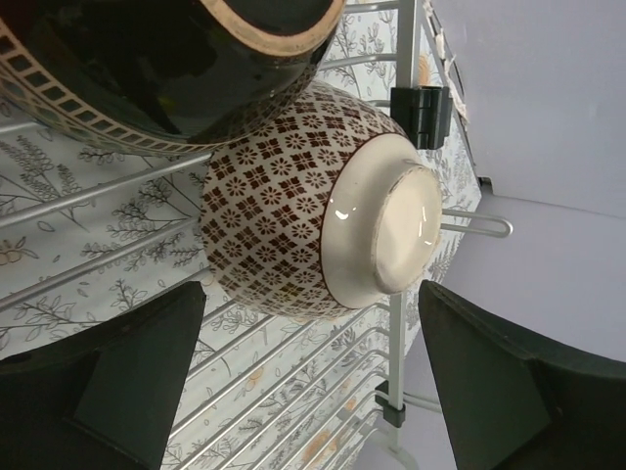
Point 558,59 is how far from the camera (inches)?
Approx. 12.6 inches.
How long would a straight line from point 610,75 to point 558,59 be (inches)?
Approx. 1.6 inches.
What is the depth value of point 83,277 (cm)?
Approx. 16.8 centimetres.
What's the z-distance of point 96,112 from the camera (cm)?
Approx. 8.7 centimetres.
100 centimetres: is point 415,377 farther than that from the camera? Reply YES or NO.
NO.
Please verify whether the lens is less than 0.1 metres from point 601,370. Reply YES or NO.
YES.
